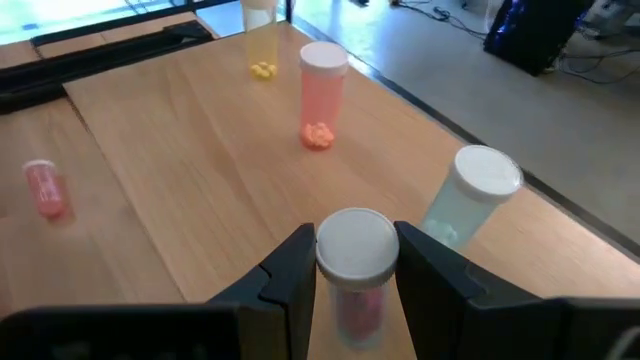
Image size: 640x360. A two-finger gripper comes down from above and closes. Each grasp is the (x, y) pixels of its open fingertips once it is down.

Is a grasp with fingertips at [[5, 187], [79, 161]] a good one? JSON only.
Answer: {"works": true}

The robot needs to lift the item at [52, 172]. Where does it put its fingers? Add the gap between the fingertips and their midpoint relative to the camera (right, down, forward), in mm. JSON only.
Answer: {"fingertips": [[6, 201], [85, 177]], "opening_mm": 70, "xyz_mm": [-292, 10, 335]}

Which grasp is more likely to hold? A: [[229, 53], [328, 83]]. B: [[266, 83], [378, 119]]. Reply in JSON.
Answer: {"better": "B", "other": "finger_hits_object"}

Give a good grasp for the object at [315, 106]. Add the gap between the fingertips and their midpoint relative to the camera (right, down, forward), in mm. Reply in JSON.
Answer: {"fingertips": [[281, 96], [360, 104]], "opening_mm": 47, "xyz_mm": [-4, -47, 192]}

